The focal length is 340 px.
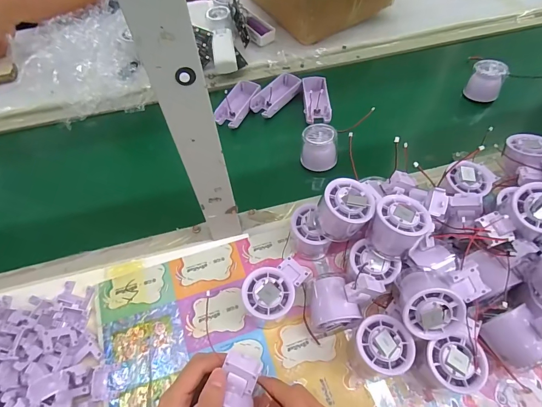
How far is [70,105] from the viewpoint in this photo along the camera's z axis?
0.621 metres

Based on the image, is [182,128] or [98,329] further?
[98,329]

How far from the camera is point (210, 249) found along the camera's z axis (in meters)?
0.456

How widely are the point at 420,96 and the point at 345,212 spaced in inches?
39.25

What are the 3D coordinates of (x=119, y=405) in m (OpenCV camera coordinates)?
(-0.163, 0.218, 0.363)

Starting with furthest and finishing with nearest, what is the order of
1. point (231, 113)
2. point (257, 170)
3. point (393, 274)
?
1. point (231, 113)
2. point (257, 170)
3. point (393, 274)

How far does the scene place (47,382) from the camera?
0.333 meters

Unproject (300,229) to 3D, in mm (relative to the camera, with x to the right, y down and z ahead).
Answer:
(36, 32, 421)

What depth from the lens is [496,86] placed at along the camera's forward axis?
61.4 centimetres

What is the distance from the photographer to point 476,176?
458mm

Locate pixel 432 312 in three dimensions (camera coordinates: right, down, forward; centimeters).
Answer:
(15.6, 10.6, 32.7)

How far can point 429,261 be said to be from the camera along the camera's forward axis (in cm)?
39.6

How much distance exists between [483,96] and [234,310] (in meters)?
0.593

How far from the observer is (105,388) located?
0.369 meters

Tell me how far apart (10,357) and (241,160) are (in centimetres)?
39.4

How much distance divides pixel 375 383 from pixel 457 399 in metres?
0.088

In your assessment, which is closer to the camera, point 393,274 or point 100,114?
point 393,274

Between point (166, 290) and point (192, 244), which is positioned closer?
point (166, 290)

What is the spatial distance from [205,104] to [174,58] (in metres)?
0.049

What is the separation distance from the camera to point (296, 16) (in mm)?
667

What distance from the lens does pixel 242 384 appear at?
31.4 centimetres

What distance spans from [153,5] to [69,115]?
50.6cm

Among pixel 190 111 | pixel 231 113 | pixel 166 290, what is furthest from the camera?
pixel 231 113
